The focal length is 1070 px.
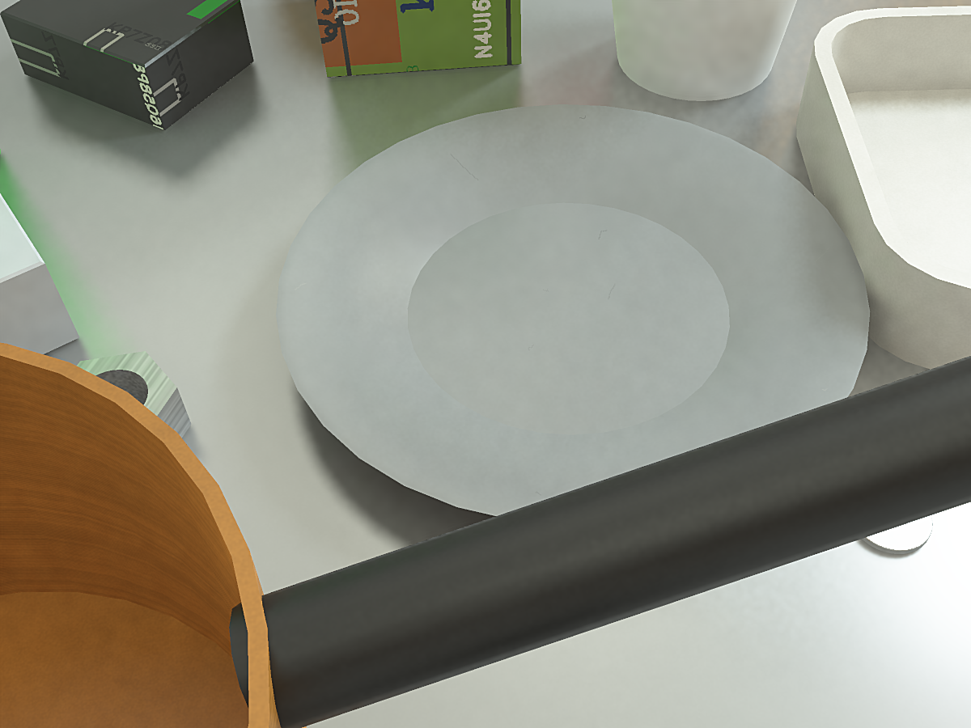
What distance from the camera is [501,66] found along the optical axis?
0.430m

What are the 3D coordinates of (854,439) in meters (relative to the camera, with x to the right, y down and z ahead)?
(0.056, 0.012, 0.164)

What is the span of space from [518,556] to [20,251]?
0.218m

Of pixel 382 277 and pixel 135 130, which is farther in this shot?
pixel 135 130

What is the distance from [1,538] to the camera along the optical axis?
0.843 ft

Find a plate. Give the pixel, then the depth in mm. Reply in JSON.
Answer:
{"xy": [564, 302], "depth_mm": 337}

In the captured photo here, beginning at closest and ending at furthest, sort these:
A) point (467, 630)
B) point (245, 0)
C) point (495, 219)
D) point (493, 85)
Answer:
point (467, 630), point (495, 219), point (493, 85), point (245, 0)

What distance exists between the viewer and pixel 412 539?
28.6cm

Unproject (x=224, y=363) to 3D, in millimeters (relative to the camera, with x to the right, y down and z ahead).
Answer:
(-80, 0, 330)

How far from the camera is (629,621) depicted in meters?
0.268

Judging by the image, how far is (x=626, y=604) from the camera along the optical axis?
0.543 feet

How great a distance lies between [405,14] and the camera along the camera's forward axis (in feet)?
1.345

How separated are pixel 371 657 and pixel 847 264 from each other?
219 mm

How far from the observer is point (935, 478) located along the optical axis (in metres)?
0.163

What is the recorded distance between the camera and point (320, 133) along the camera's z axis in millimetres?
405

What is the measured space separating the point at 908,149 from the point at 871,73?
0.121 feet

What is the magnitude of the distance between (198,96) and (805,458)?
32.3 cm

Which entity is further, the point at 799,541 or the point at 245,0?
the point at 245,0
